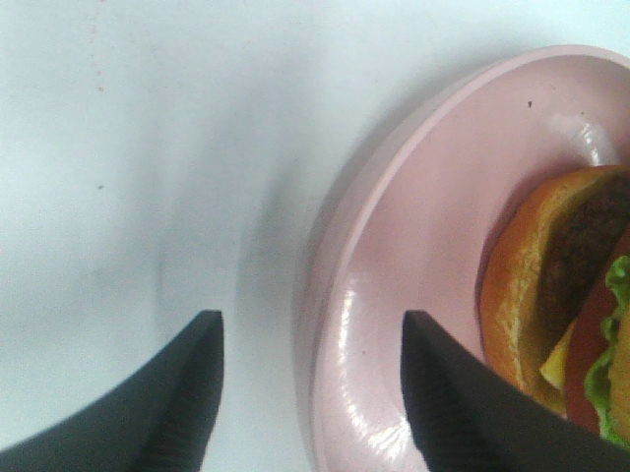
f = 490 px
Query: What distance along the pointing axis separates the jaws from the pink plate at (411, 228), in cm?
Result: 6.9 centimetres
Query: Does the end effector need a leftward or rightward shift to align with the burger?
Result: right
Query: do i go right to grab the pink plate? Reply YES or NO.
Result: YES
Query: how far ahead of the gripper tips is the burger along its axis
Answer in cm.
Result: 5.4 centimetres
